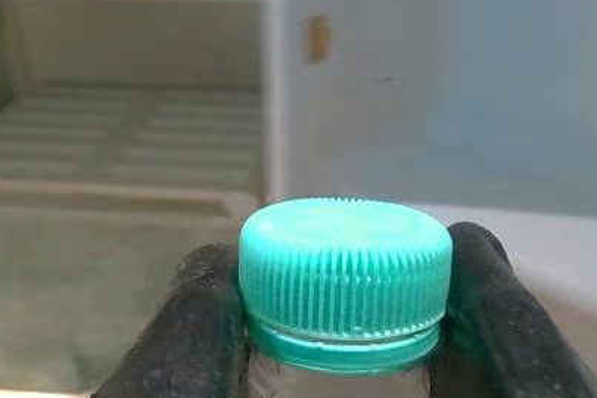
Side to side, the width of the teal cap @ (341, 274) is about 2.8 centimeters.
